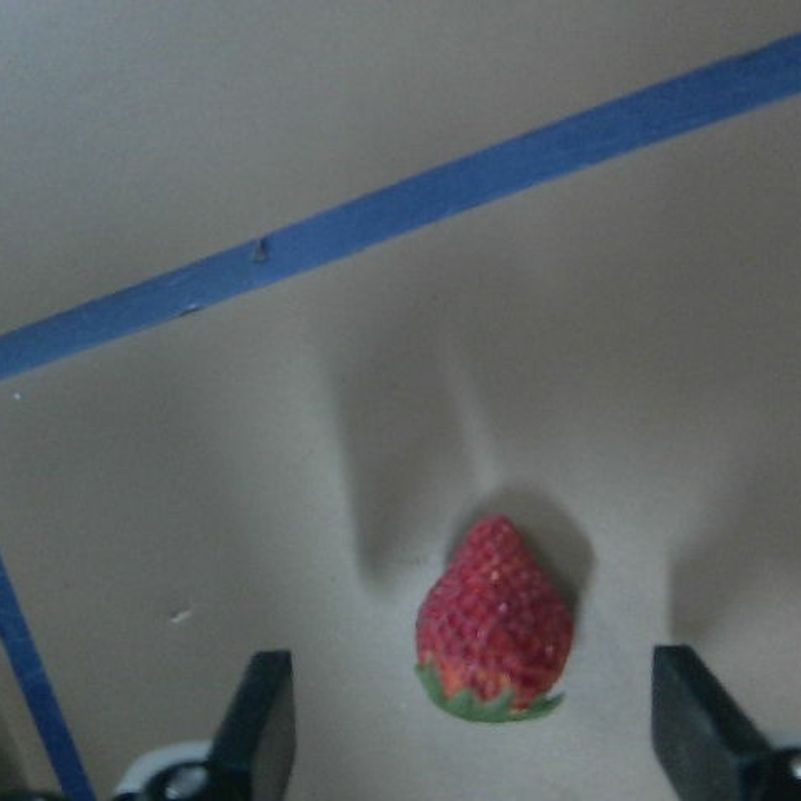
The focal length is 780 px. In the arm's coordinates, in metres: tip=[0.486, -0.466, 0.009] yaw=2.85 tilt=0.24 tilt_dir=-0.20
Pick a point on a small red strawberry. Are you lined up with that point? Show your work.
Small red strawberry: pixel (493, 621)
Spot straight below the gripper: (470, 682)
Offset right in the image: about 0.007 m
Offset up in the image: about 0.017 m
Image right, in the arm's axes = (cos(yaw), sin(yaw)) = (cos(2.85), sin(2.85)) = (-0.958, 0.287)
Image up, in the arm's axes = (-sin(yaw), cos(yaw)) = (-0.287, -0.958)
Move = offset right * image right + offset up * image up = 0.007 * (-0.958, 0.287) + 0.017 * (-0.287, -0.958) = (-0.012, -0.014) m
New position = tip + move = (0.486, -0.466) + (-0.012, -0.014) = (0.474, -0.480) m
Length of the move = sqrt((-0.012)^2 + (-0.014)^2) = 0.018 m
Lined up (within 0.02 m)? 0.018 < 0.02, so yes
